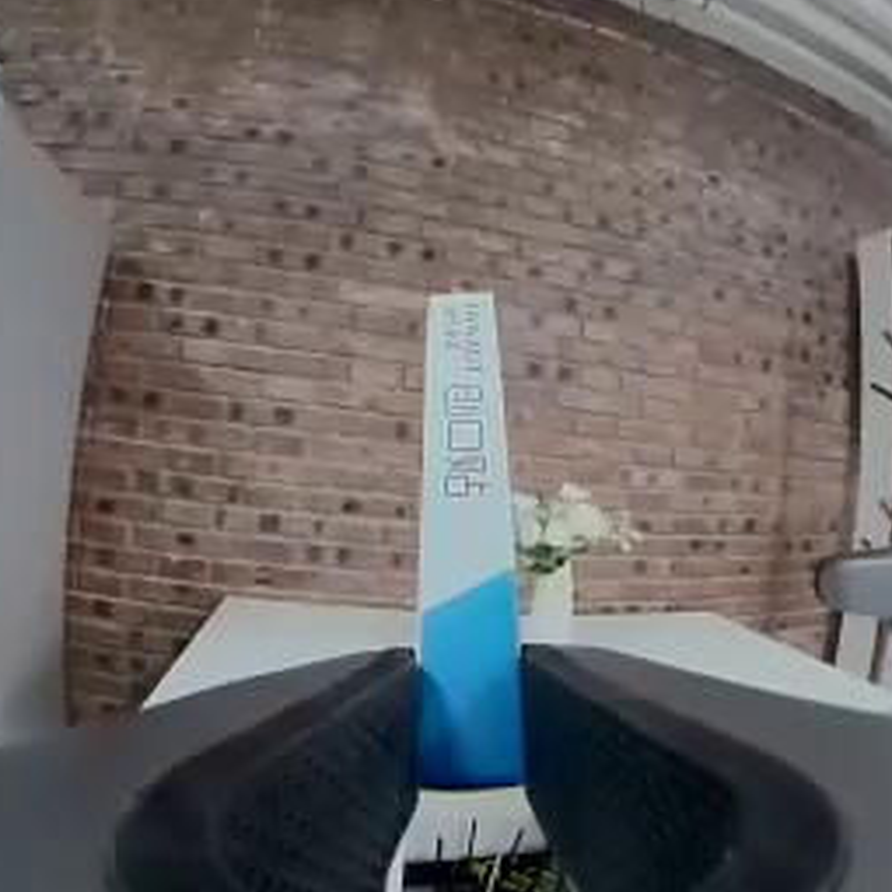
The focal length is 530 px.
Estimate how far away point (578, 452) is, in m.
1.282
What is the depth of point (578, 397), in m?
1.295
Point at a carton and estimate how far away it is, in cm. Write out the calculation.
Pixel: (466, 543)
Edges: (421, 554), (515, 554)
Apparent size = 515 - 421 = 94 px
Actual size ≈ 2.2 cm
Depth = focal length · actual size / apparent size = 530 · 2.2 / 94 = 12.4 cm
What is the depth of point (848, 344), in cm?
158.7
